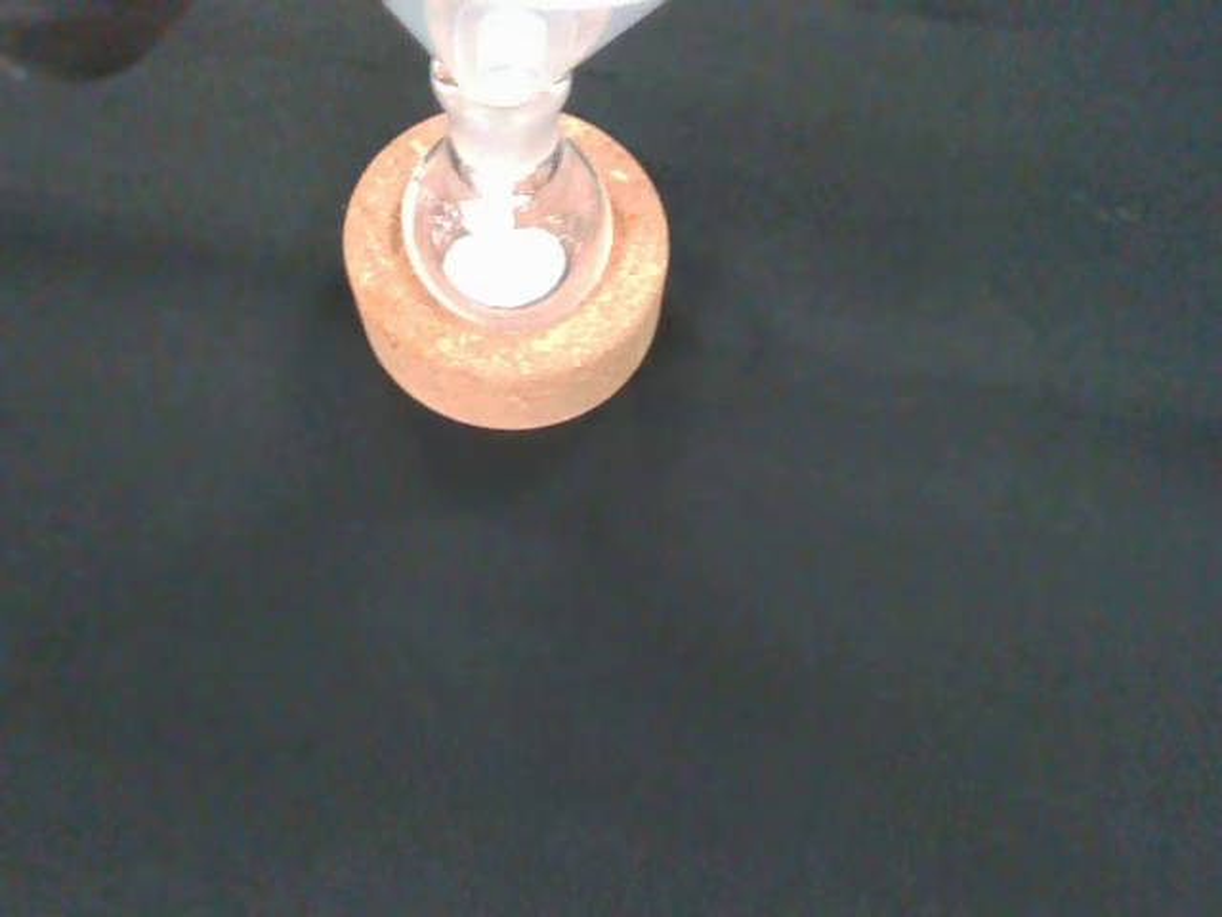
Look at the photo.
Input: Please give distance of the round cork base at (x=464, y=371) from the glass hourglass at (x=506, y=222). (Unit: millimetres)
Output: It comes to 36 mm.
